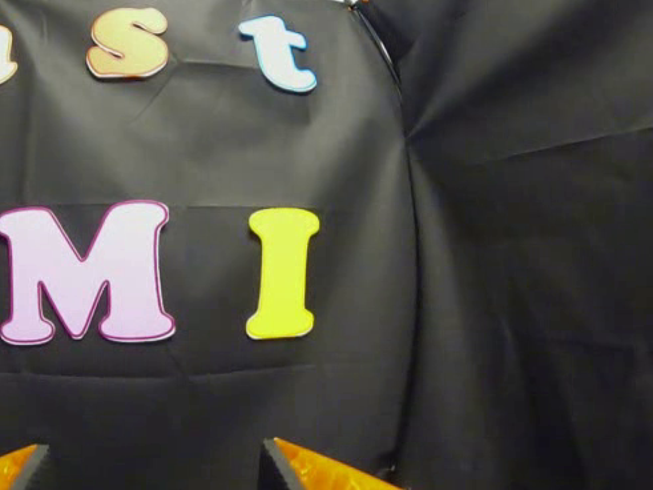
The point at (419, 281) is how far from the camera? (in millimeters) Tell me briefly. The point at (419, 281) appears at a camera distance of 989 mm.
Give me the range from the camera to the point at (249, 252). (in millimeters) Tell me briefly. The distance from the camera to the point at (249, 252) is 823 mm.
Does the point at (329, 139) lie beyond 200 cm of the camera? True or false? False.
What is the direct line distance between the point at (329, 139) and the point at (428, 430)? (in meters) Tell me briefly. The straight-line distance between the point at (329, 139) and the point at (428, 430) is 0.765 m.
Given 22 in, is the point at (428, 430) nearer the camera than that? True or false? False.
